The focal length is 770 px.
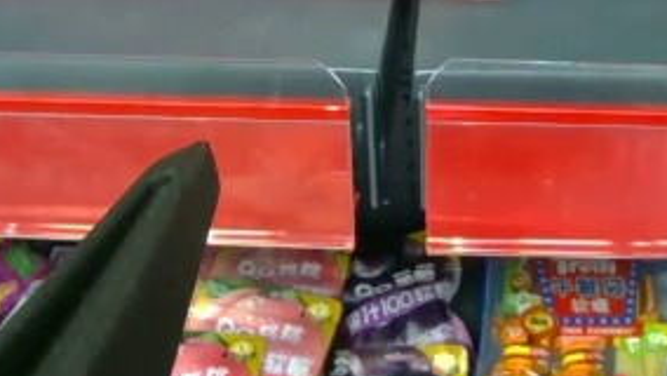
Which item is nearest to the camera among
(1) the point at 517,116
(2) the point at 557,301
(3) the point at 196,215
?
(3) the point at 196,215

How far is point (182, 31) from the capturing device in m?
0.238

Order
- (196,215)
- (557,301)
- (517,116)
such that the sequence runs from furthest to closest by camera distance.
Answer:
(557,301)
(517,116)
(196,215)

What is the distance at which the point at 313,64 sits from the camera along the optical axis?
0.714 ft

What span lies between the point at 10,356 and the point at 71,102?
151 millimetres

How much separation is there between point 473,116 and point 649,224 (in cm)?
6.3

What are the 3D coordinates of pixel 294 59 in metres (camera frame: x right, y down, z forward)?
(-0.010, -0.036, 0.220)

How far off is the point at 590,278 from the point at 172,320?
552 millimetres

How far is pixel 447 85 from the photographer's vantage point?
21.2 centimetres

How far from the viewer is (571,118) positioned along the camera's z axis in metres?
0.206

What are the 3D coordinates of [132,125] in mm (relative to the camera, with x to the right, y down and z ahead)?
(-55, -17, 229)

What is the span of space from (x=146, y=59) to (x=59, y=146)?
3.7 centimetres

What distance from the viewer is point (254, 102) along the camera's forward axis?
0.223 meters

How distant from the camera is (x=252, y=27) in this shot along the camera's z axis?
23.4 cm

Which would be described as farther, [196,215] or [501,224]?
[501,224]

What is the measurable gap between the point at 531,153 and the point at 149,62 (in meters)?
0.110

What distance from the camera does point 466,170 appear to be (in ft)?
0.718

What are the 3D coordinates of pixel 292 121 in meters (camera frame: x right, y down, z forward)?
(-0.010, -0.018, 0.218)

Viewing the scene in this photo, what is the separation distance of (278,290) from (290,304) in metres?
0.017

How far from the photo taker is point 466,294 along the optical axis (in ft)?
2.111

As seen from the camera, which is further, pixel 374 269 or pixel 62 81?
pixel 374 269

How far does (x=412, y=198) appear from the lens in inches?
8.94

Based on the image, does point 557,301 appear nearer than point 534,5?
No
